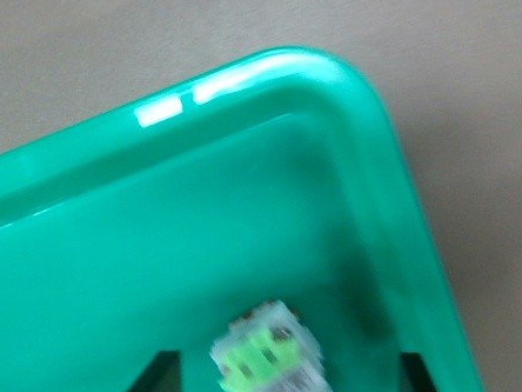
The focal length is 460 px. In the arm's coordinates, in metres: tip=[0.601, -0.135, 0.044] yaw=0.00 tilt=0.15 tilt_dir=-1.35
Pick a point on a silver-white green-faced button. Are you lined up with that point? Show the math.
Silver-white green-faced button: pixel (273, 374)
Spot straight below the gripper: (291, 336)
Offset right in the picture ≈ -0.008 m
Offset up in the picture ≈ -0.015 m
Picture right, in the arm's axes = (cos(yaw), sin(yaw)) = (cos(0.00), sin(0.00)) = (1.000, 0.000)
Picture up, in the arm's axes = (-sin(yaw), cos(yaw)) = (0.000, 1.000)
Move = offset right * picture right + offset up * picture up = -0.008 * (1.000, 0.000) + (-0.015) * (0.000, 1.000) = (-0.008, -0.015) m
Target = tip + move = (0.601, -0.135) + (-0.008, -0.015) = (0.593, -0.150) m
Distance to move = sqrt((-0.008)^2 + (-0.015)^2) = 0.017 m
Lined up (within 0.02 m)? 0.017 < 0.02, so yes
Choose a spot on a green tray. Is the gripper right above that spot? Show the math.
Green tray: pixel (115, 239)
Spot straight below the gripper: (291, 336)
Offset right in the picture ≈ -0.074 m
Offset up in the picture ≈ 0.037 m
Picture right, in the arm's axes = (cos(yaw), sin(yaw)) = (cos(0.00), sin(0.00)) = (1.000, 0.000)
Picture up, in the arm's axes = (-sin(yaw), cos(yaw)) = (0.000, 1.000)
Move = offset right * picture right + offset up * picture up = -0.074 * (1.000, 0.000) + 0.037 * (0.000, 1.000) = (-0.074, 0.037) m
Target = tip + move = (0.601, -0.135) + (-0.074, 0.037) = (0.527, -0.098) m
Distance to move = sqrt((-0.074)^2 + 0.037^2) = 0.083 m
Lined up (within 0.02 m)? 0.083 >= 0.02, so no
